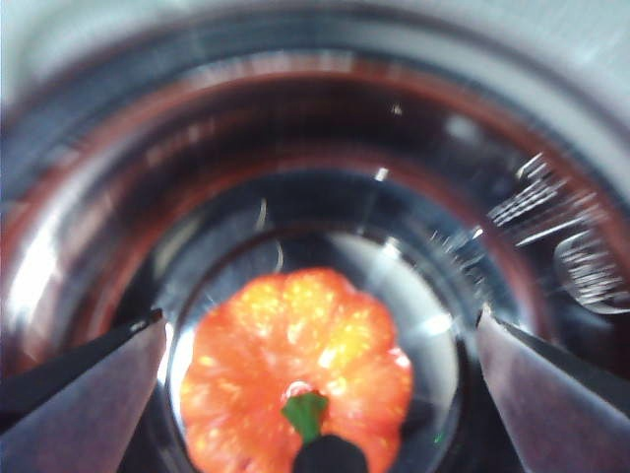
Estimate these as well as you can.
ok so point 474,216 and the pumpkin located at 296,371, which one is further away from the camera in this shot point 474,216
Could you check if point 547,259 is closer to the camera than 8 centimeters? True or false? false
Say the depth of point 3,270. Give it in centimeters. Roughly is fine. ~13 centimeters
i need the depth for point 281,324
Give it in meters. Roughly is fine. ~0.14 meters
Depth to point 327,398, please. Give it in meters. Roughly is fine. ~0.13 meters
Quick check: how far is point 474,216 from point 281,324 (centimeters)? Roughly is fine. ~9 centimeters
